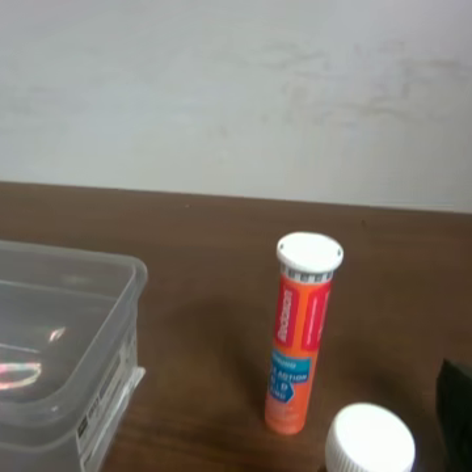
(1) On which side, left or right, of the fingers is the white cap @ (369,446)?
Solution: Right for the white cap @ (369,446).
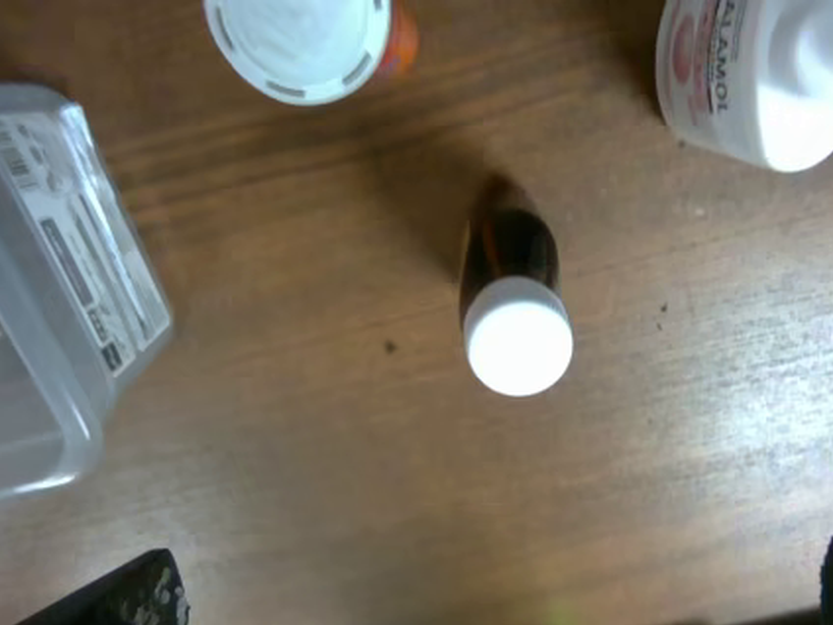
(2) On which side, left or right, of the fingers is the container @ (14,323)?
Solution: Left for the container @ (14,323).
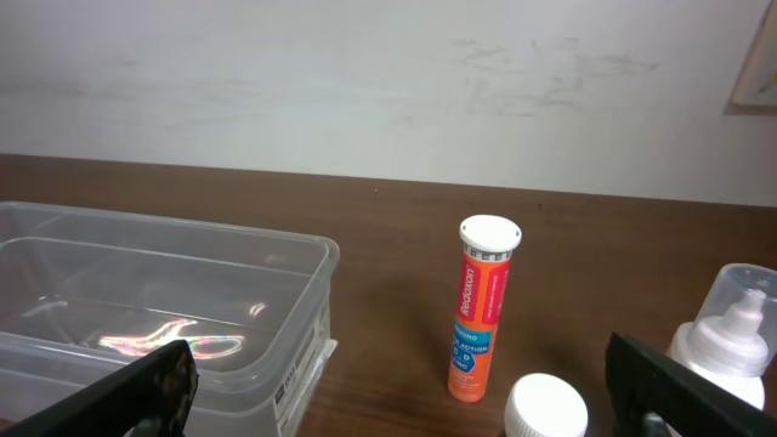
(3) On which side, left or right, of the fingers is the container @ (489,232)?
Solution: Right for the container @ (489,232).
